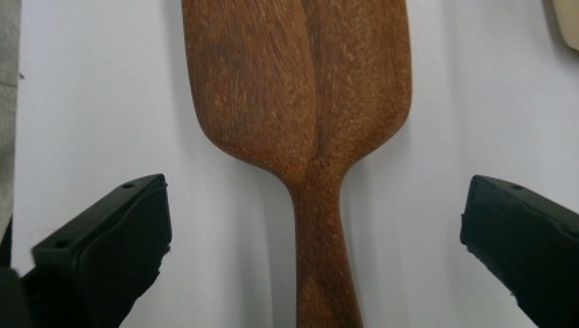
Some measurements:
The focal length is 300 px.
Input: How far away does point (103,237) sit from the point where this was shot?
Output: Looking through the camera, point (103,237) is about 0.062 m away.
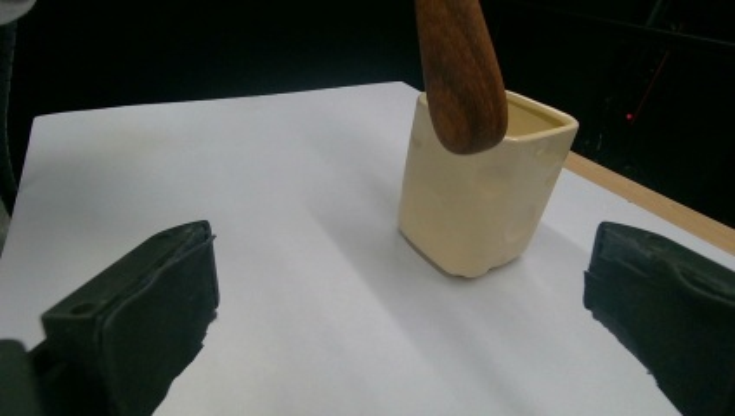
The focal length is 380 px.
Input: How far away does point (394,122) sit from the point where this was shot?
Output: Looking through the camera, point (394,122) is about 0.485 m away.
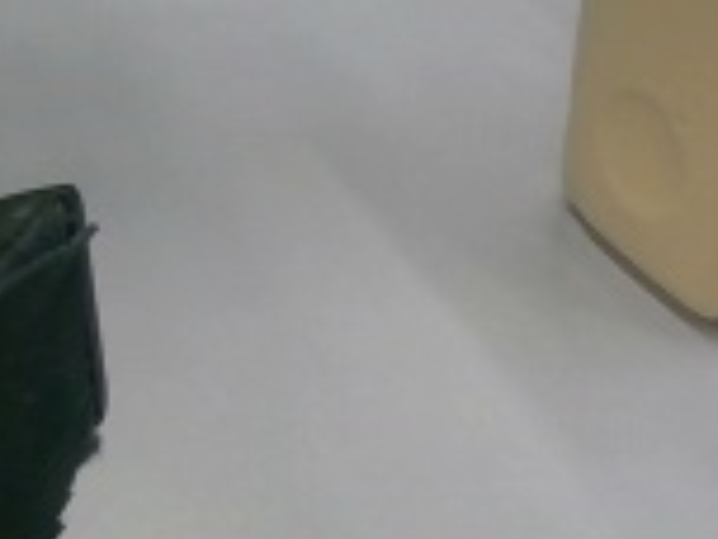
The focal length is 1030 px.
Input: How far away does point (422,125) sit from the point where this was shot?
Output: Looking through the camera, point (422,125) is about 0.330 m away.
